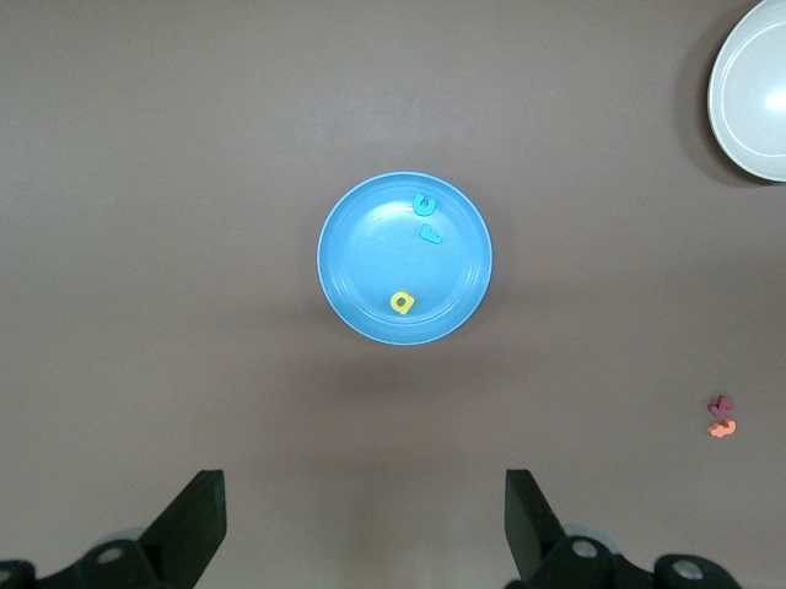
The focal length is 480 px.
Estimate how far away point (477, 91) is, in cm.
52.1
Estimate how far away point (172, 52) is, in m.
0.515
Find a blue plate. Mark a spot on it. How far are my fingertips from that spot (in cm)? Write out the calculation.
Where the fingertips would meet: pixel (367, 479), depth ~ 16.4 cm
Blue plate: pixel (405, 242), depth ~ 55.4 cm
Forward = object depth - fingertip depth = 55.4 - 16.4 = 39.0 cm
Right of the fingertips ~ 2.1 cm
Down from the fingertips ~ -12.9 cm
Straight-line distance = sqrt(forward**2 + right**2 + down**2) = sqrt(39.0**2 + 2.1**2 + (-12.9)**2) = 41.1 cm
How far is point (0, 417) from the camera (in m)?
0.609
